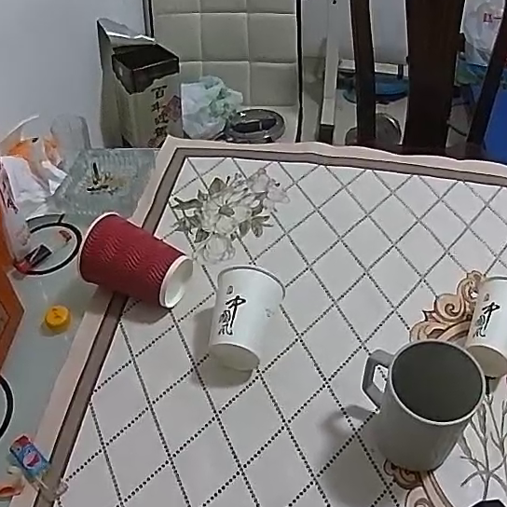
Question: Which appears later when sweeping across the photo from right to left, the red cup at (122, 257) or the white printed cup at (246, 304)?
Answer: The red cup

Question: Assuming the lens faces north, is the white printed cup at (246, 304) west or east of the red cup at (122, 257)?
Answer: East

